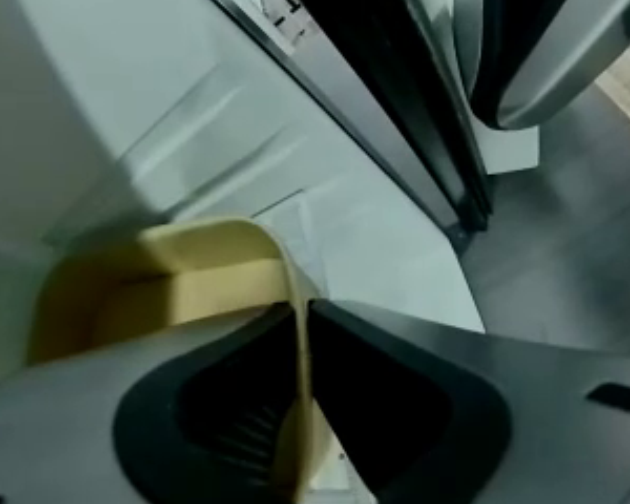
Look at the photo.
the surface at (463, 51) or the pale yellow plastic container at (156, 288) nearer camera: surface at (463, 51)
larger camera distance the surface at (78, 1) or the surface at (85, 162): surface at (85, 162)
camera-to-surface at (313, 236) distance (meters): 0.164
